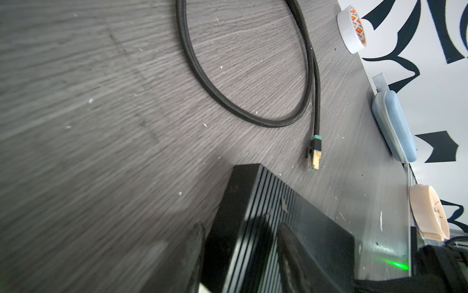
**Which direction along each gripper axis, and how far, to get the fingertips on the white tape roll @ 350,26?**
Shift 0.234 m right, 0.133 m up and 0.337 m forward.

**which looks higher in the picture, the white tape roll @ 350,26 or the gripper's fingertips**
The white tape roll @ 350,26 is higher in the picture.

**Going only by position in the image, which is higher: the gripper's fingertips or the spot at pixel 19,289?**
In the image, the gripper's fingertips appear higher than the spot at pixel 19,289.

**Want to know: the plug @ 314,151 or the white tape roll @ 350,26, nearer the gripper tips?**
It's the plug that's closer.

